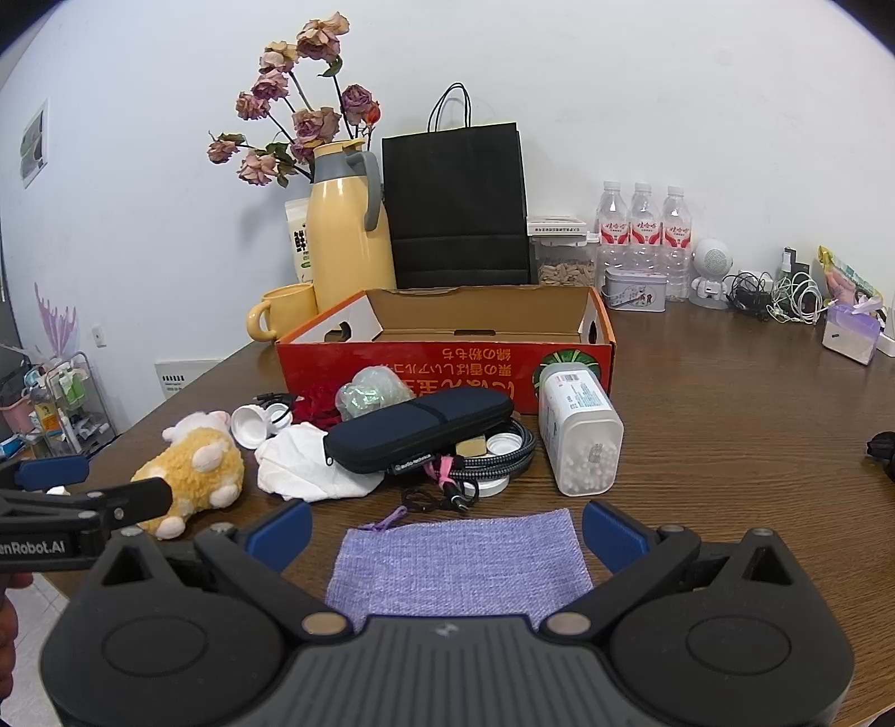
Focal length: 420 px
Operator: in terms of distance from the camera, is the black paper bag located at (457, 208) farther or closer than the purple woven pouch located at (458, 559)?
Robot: Farther.
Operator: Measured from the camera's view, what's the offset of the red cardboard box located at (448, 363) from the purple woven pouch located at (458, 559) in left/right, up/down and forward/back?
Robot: Left: 0.3in; up: 4.9in; forward: 5.3in.
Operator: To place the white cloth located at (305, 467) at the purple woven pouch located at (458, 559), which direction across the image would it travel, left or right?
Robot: Right.
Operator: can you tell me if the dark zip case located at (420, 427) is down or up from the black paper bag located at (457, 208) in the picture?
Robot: Down.
